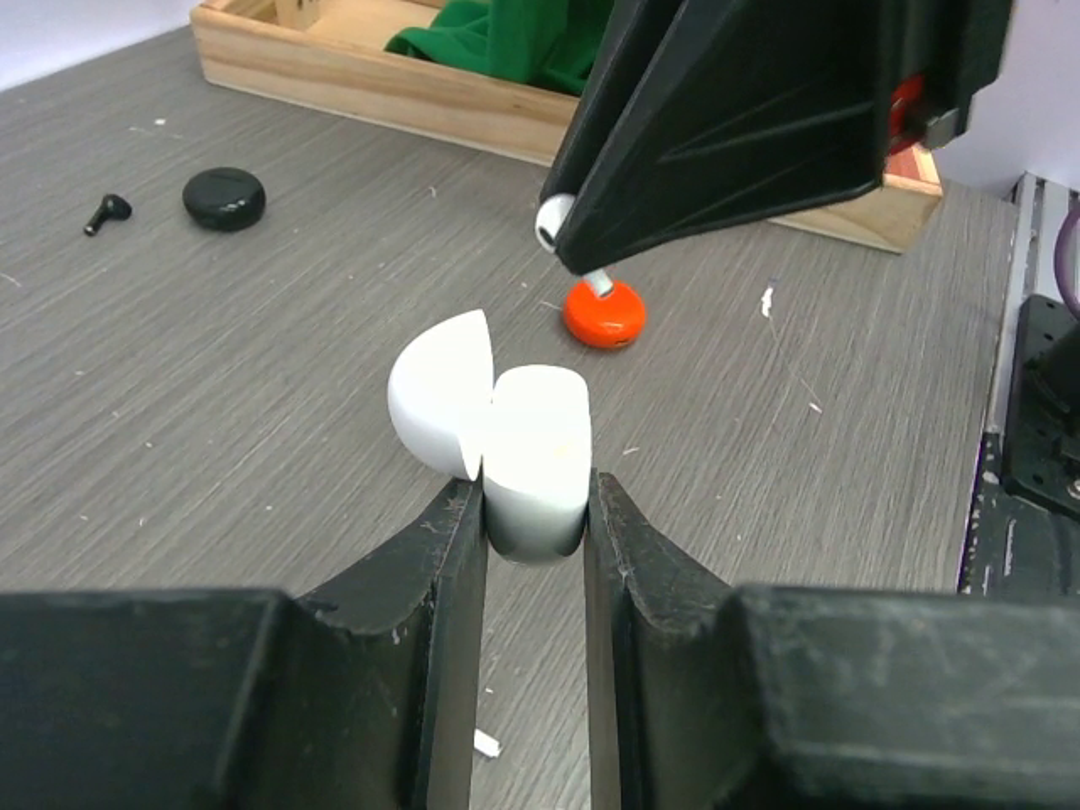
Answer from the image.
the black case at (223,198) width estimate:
4.8 centimeters
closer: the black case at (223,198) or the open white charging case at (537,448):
the open white charging case
